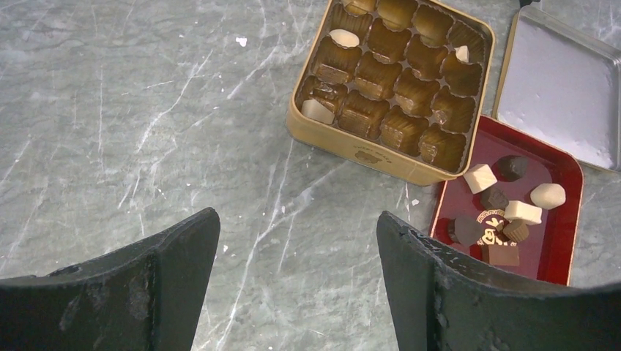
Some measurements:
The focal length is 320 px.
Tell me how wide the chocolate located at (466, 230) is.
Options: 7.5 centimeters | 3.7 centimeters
3.7 centimeters

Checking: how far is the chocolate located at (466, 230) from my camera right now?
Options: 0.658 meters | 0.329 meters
0.329 meters

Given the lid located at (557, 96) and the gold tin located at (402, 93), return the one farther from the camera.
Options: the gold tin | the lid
the lid

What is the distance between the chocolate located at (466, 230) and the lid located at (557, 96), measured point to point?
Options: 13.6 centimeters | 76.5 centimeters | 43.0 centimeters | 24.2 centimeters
24.2 centimeters

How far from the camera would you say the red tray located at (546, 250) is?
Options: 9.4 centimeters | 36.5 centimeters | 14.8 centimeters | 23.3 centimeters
36.5 centimeters

